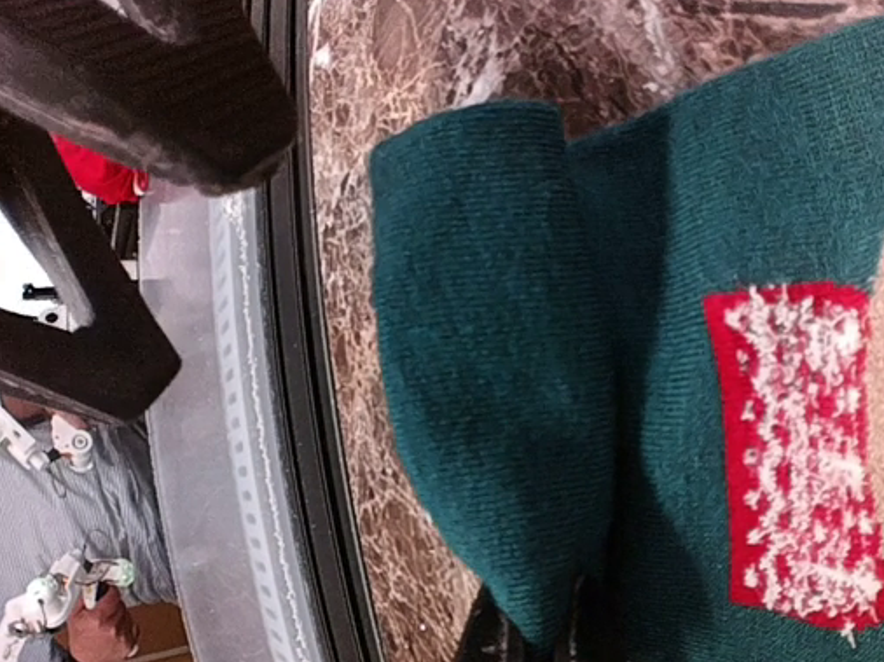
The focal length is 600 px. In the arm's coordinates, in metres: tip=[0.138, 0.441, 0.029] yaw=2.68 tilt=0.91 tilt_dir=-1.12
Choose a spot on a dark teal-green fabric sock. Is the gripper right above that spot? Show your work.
Dark teal-green fabric sock: at (820, 220)
Going straight down, the gripper lands at: (597, 586)
Error right in the picture ~ 0.033 m
Error up in the picture ~ 0.051 m
Picture right, in the arm's axes = (cos(yaw), sin(yaw)) = (cos(2.68), sin(2.68)) = (-0.895, 0.445)
Picture up, in the arm's axes = (-sin(yaw), cos(yaw)) = (-0.445, -0.895)
Move = error right * picture right + error up * picture up = 0.033 * (-0.895, 0.445) + 0.051 * (-0.445, -0.895) = (-0.052, -0.031) m
New position = tip + move = (0.138, 0.441) + (-0.052, -0.031) = (0.086, 0.410) m
Length of the move = sqrt((-0.052)**2 + (-0.031)**2) = 0.061 m
Lined up (within 0.02 m)? 0.061 >= 0.02, so no
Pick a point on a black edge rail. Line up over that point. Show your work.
Black edge rail: at (296, 304)
Going straight down, the gripper lands at: (597, 586)
Error right in the picture ~ -0.135 m
Error up in the picture ~ 0.050 m
Picture right, in the arm's axes = (cos(yaw), sin(yaw)) = (cos(2.68), sin(2.68)) = (-0.895, 0.445)
Picture up, in the arm's axes = (-sin(yaw), cos(yaw)) = (-0.445, -0.895)
Move = error right * picture right + error up * picture up = -0.135 * (-0.895, 0.445) + 0.050 * (-0.445, -0.895) = (0.099, -0.105) m
New position = tip + move = (0.138, 0.441) + (0.099, -0.105) = (0.237, 0.336) m
Length of the move = sqrt(0.099**2 + (-0.105)**2) = 0.144 m
Lined up to begin with (within 0.02 m)? 0.144 >= 0.02, so no
